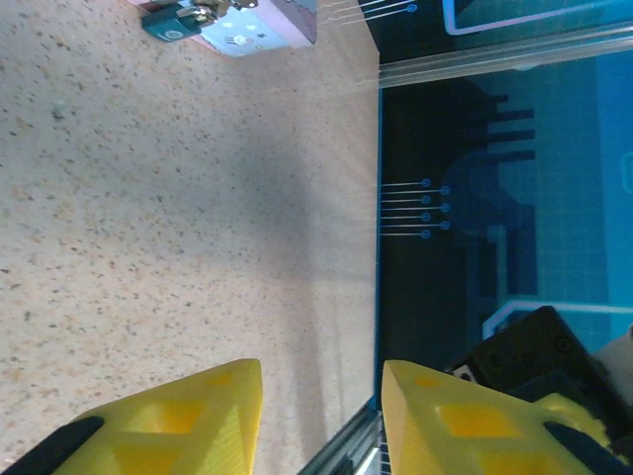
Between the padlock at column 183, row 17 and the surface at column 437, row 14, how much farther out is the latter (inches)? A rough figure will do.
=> 19 in.
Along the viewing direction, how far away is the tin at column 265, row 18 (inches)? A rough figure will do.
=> 9 in.
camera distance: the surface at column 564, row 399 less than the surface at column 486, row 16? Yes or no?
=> Yes.
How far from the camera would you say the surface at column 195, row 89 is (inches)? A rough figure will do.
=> 11 in.
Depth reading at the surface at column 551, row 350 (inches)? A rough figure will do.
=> 6 in.
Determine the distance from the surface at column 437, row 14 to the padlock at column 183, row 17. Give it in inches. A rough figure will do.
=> 25 in.
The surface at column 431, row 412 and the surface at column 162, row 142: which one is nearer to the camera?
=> The surface at column 431, row 412.
